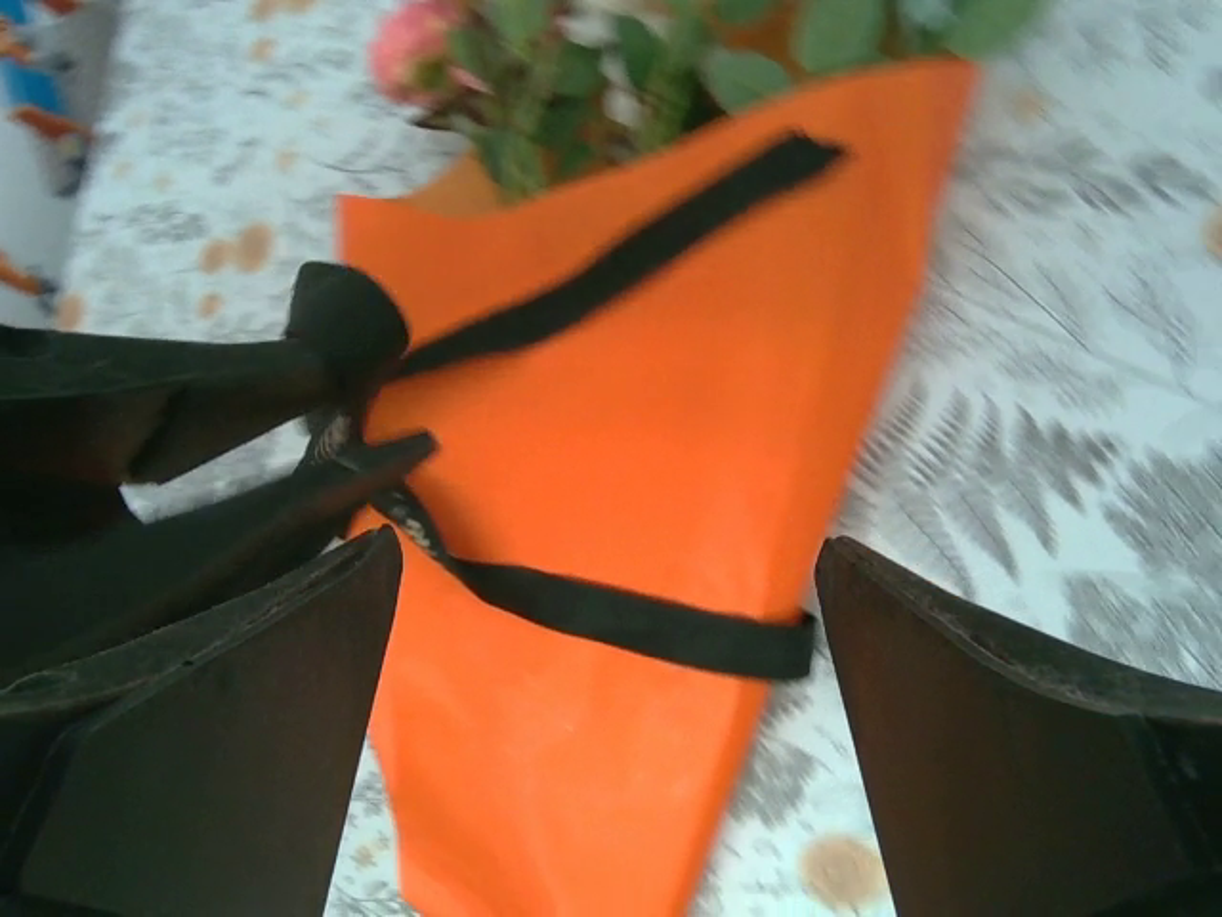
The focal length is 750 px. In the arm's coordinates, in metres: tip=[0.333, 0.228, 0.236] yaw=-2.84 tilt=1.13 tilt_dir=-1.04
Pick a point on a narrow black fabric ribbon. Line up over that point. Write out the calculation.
Narrow black fabric ribbon: at (611, 616)
Where the gripper would land: (803, 584)
Gap right in the picture ≈ -0.085 m
Gap up in the picture ≈ -0.013 m
Picture right, in the arm's axes = (cos(yaw), sin(yaw)) = (cos(-2.84), sin(-2.84)) = (-0.955, -0.297)
Picture up, in the arm's axes = (-sin(yaw), cos(yaw)) = (0.297, -0.955)
Move = gap right × picture right + gap up × picture up = -0.085 × (-0.955, -0.297) + (-0.013) × (0.297, -0.955) = (0.077, 0.038) m
New position = tip + move = (0.333, 0.228) + (0.077, 0.038) = (0.410, 0.266) m
Distance to move = √(0.077² + 0.038²) = 0.086 m
Lined up already (within 0.02 m)? 0.086 ≥ 0.02, so no
